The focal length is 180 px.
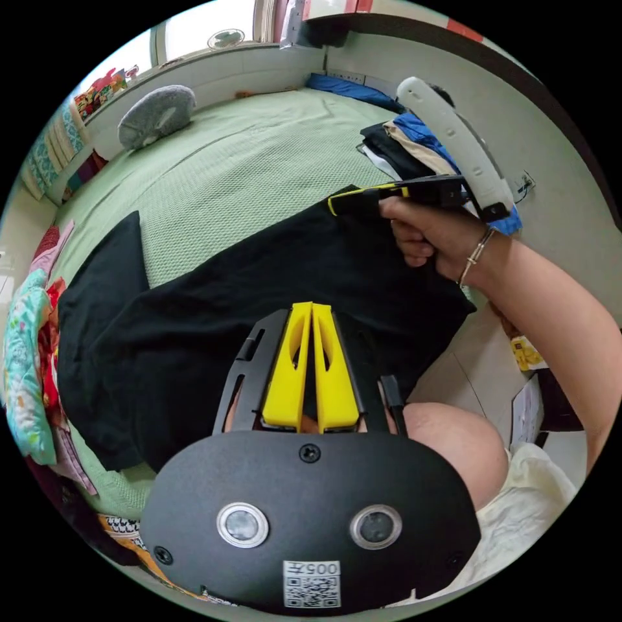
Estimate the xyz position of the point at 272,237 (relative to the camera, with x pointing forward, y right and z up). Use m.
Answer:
(0.275, -0.066, 0.126)

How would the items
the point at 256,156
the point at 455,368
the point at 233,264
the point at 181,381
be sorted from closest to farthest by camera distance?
the point at 181,381 < the point at 233,264 < the point at 256,156 < the point at 455,368

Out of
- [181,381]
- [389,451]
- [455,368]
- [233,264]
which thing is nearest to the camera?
[389,451]

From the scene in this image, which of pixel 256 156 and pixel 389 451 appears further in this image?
pixel 256 156

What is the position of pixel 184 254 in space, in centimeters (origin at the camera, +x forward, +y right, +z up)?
(26.4, -22.7, 10.6)

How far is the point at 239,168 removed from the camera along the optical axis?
334mm

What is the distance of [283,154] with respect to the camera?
0.36 m

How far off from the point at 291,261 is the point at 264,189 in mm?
202

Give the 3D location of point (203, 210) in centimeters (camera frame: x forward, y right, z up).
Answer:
(29.3, -22.2, 21.1)

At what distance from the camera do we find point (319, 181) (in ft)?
1.09

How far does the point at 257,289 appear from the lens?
0.25 metres

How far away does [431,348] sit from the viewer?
267mm

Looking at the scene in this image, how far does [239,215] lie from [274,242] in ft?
0.36

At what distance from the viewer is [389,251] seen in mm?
281

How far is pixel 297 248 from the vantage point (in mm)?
275

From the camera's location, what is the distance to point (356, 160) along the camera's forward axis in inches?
14.25

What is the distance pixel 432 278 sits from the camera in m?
0.26

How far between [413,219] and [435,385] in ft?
3.26

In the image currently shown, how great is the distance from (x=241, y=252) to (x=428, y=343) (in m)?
0.34

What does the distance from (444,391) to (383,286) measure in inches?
37.90

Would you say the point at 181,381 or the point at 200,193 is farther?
the point at 200,193

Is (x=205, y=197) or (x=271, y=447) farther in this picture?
(x=205, y=197)

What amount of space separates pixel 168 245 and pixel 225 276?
166 millimetres
